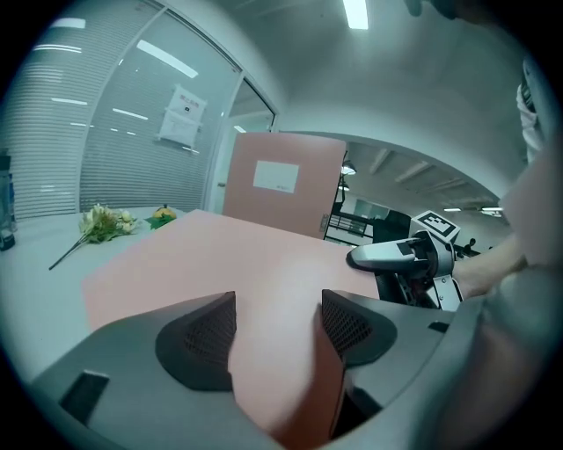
(1) Compute the depth of the white label at (270,176) in camera coordinates.
Solution: 25.9 cm
(2) What gripper opening do I need for the white label at (270,176)?
Solution: 5.4 cm
